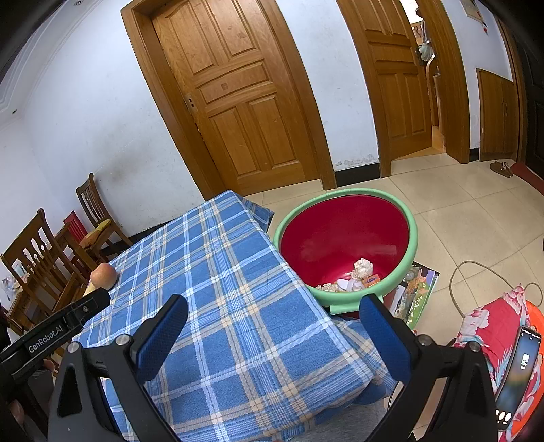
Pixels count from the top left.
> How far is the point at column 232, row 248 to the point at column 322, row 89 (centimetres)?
117.3
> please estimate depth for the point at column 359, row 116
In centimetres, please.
109.2
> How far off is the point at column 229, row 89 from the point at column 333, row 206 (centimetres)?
133.4
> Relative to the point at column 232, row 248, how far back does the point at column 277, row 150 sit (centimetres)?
115.1
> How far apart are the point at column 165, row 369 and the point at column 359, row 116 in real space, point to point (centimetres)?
147.1
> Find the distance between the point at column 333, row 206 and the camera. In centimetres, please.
42.5
